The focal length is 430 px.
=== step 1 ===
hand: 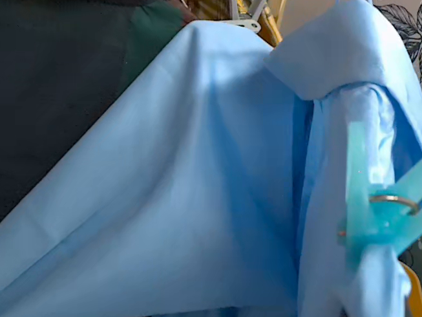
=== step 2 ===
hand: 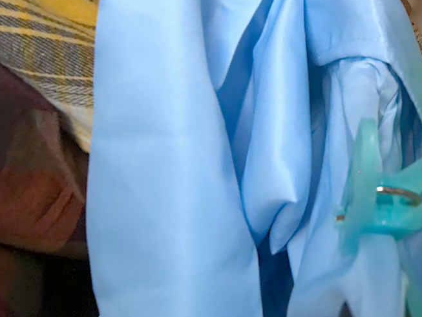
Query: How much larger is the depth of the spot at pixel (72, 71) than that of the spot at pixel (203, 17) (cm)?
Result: The gap is 12.1 centimeters.
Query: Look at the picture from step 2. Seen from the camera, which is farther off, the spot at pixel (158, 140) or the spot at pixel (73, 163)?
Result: The spot at pixel (73, 163) is deeper.
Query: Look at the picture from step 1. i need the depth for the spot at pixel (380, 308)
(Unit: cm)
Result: The spot at pixel (380, 308) sits about 7.8 centimeters away.
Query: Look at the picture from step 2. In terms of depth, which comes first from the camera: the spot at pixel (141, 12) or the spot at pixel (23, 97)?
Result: Going with the spot at pixel (141, 12).
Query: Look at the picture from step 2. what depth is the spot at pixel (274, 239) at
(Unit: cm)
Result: I'd estimate 11.7 centimeters.
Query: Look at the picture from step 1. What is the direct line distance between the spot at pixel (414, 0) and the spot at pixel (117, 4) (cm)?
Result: It's about 66.5 centimeters.
